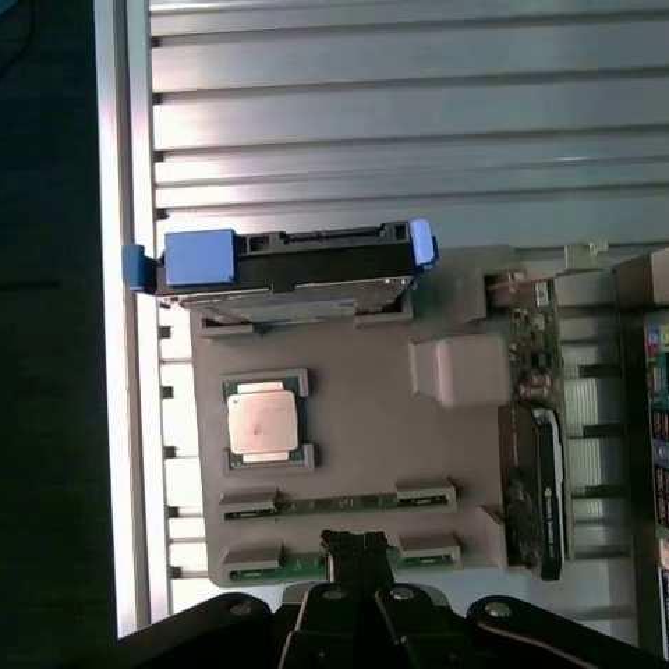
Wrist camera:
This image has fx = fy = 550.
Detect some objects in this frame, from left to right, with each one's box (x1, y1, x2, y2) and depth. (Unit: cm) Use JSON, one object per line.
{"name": "gray plastic tray", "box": [192, 248, 510, 585], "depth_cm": 35.3}
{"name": "green circuit board", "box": [224, 493, 449, 520], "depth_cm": 34.7}
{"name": "green circuit board", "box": [229, 548, 454, 583], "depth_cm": 33.8}
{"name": "black hard drive", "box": [499, 403, 564, 580], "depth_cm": 28.6}
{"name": "green circuit board", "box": [510, 282, 563, 410], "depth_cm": 28.7}

